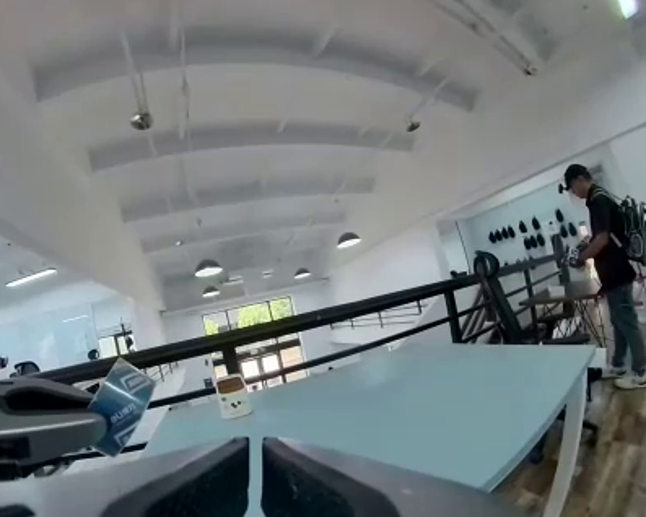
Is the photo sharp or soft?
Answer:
It is rather soft, with fine details blurred.
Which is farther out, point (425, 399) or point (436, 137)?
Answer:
point (436, 137)
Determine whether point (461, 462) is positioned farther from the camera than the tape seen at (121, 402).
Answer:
yes
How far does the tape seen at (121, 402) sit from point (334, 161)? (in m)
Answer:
5.48 m
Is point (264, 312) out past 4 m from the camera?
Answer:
yes
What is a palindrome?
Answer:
It is a word or phrase that reads the same forwards and backwards.
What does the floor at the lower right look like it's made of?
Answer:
Wood or wood-look planks
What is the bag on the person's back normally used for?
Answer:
It is used for carrying belongings hands-free.
